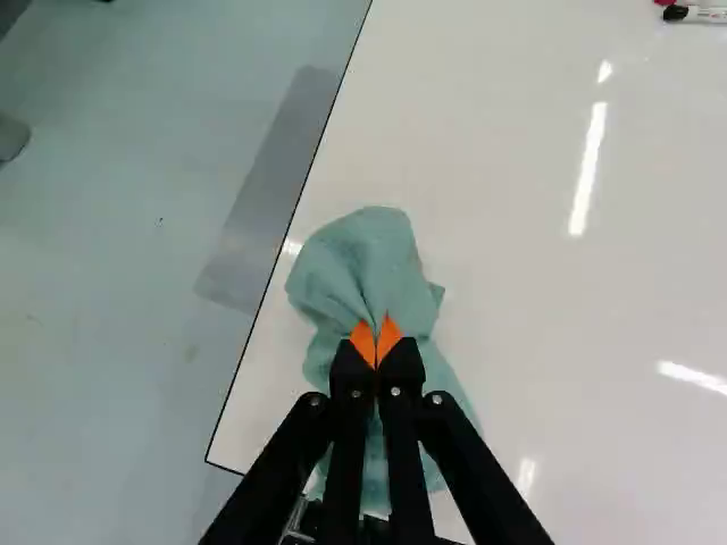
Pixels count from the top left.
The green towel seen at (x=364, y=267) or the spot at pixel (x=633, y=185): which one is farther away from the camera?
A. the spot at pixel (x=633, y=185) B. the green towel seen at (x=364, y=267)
A
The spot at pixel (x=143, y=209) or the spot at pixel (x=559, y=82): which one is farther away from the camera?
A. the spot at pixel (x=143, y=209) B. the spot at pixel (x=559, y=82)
A
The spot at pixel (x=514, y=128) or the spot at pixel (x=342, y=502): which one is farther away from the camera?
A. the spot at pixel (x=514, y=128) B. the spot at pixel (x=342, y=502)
A
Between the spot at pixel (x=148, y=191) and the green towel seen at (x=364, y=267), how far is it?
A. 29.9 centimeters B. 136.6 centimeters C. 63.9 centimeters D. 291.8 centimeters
B
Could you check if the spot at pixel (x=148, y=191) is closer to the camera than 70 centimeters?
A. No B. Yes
A
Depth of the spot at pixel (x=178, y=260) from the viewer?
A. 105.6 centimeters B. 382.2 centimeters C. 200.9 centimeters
A
